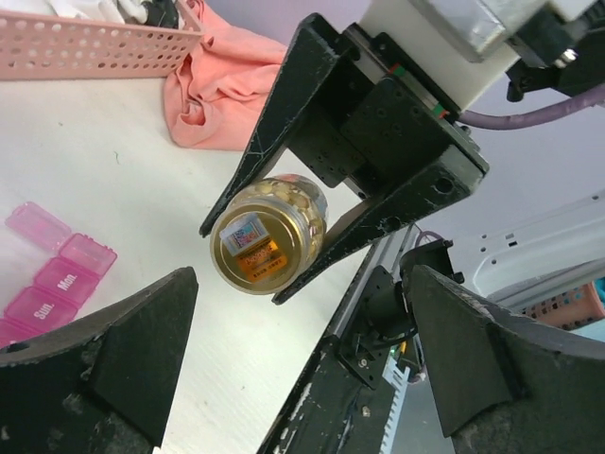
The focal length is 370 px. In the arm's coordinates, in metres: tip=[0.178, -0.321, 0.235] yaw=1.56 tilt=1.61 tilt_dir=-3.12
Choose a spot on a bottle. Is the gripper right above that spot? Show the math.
Bottle: pixel (267, 235)
Going straight down, the gripper lands at: (301, 274)
Gap right in the picture ≈ -0.019 m
Gap up in the picture ≈ 0.009 m
Picture right, in the arm's axes = (cos(yaw), sin(yaw)) = (cos(1.56), sin(1.56)) = (0.011, 1.000)
Picture up, in the arm's axes = (-sin(yaw), cos(yaw)) = (-1.000, 0.011)
Move = gap right × picture right + gap up × picture up = -0.019 × (0.011, 1.000) + 0.009 × (-1.000, 0.011) = (-0.009, -0.019) m
Target = tip + move = (0.178, -0.321) + (-0.009, -0.019) = (0.169, -0.340) m
Distance to move = √((-0.009)² + (-0.019)²) = 0.021 m
Lined up (within 0.02 m)? 0.021 ≥ 0.02, so no
